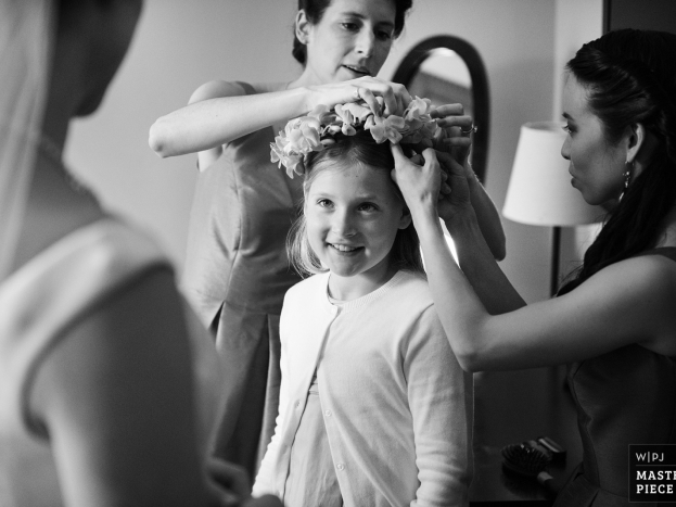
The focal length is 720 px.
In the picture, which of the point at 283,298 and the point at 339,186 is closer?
the point at 339,186

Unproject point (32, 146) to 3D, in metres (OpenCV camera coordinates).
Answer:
(-0.18, -0.06, 0.42)

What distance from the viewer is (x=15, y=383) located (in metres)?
0.37

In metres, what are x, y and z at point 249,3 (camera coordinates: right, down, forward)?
(-0.22, -0.63, 1.80)

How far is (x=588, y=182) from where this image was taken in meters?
1.11

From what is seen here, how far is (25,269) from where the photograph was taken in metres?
0.39

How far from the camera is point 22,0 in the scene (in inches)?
16.7

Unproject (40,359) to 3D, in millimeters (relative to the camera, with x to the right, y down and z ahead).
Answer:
(-155, 55, 371)

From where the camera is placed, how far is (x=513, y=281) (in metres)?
2.05

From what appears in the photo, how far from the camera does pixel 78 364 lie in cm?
37

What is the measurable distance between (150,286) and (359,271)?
0.77m

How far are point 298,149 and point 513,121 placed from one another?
3.62 ft

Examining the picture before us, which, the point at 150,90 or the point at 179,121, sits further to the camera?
the point at 150,90

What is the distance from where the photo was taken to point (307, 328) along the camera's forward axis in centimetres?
118

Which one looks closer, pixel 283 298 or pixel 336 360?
pixel 336 360

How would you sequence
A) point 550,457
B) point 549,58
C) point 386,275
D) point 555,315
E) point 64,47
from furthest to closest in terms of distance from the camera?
point 549,58, point 550,457, point 386,275, point 555,315, point 64,47

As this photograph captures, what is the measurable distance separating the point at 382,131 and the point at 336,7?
40 centimetres

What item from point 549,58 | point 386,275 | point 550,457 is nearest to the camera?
point 386,275

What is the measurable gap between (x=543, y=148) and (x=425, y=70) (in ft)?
1.25

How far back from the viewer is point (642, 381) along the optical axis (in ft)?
3.33

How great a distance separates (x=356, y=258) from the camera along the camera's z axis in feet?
3.70

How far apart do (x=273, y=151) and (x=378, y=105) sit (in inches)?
8.3

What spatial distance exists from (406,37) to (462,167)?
2.92 ft
